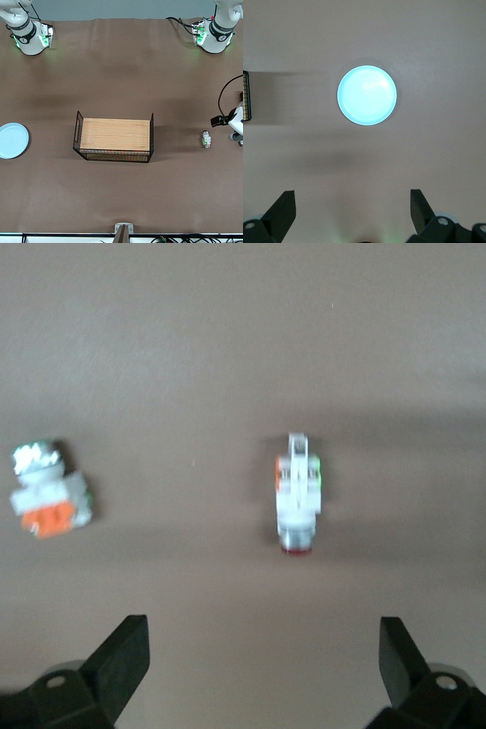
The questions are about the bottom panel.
The orange block seen at 51,498 sits 192 mm from the gripper's fingertips.
